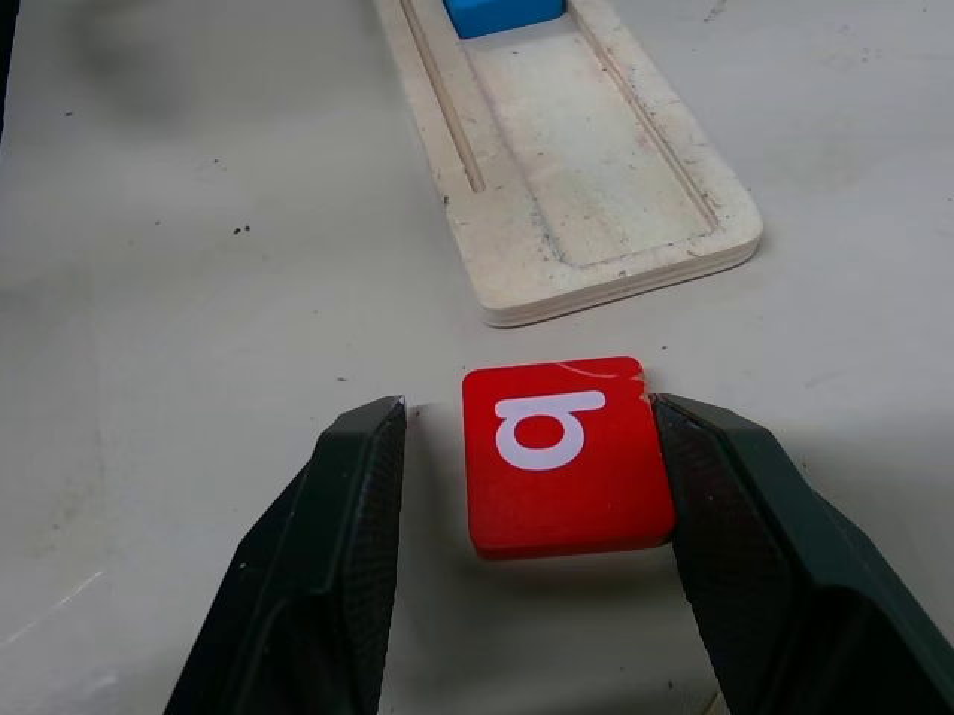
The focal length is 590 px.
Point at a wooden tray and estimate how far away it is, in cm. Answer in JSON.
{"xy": [576, 164], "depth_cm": 13.7}
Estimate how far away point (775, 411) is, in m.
0.102
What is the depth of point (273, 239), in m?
0.138
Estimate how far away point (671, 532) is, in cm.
9.0
